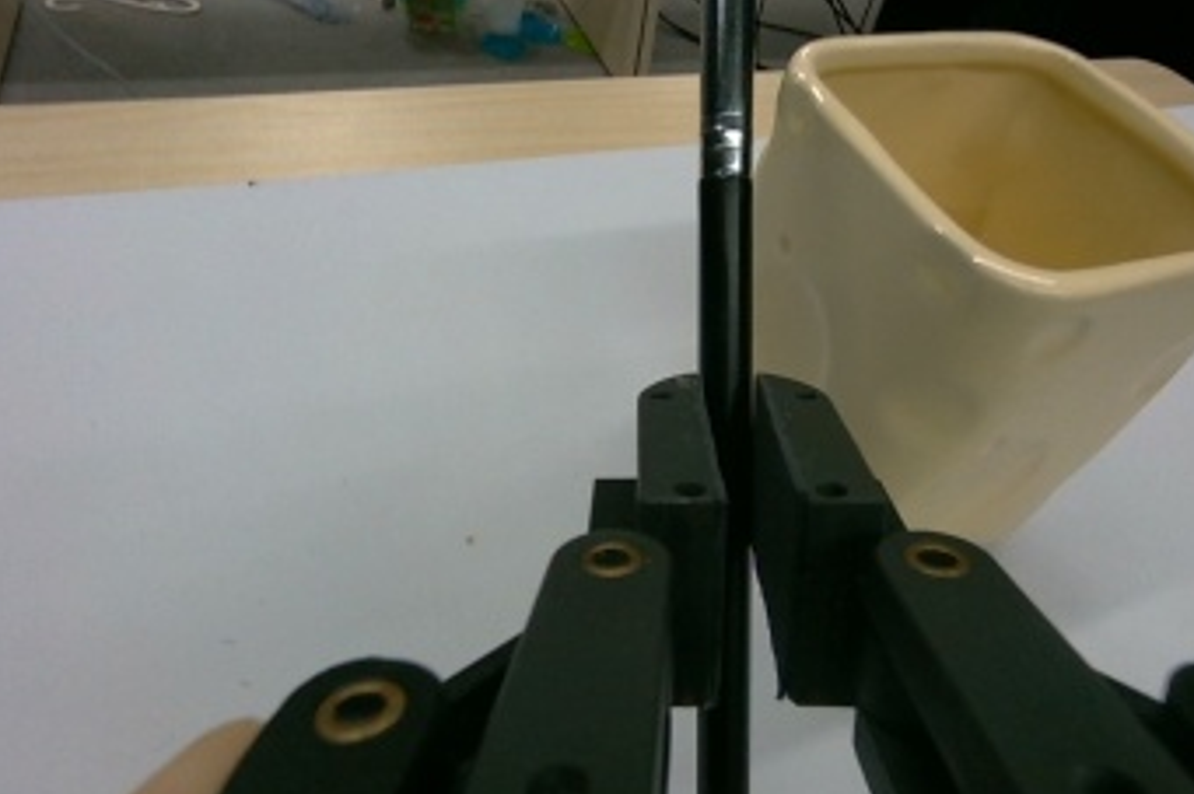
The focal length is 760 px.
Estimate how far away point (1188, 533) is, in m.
0.232
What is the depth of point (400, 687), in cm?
6.0
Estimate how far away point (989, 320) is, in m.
0.120
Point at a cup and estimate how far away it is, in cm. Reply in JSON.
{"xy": [1125, 236], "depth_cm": 17.1}
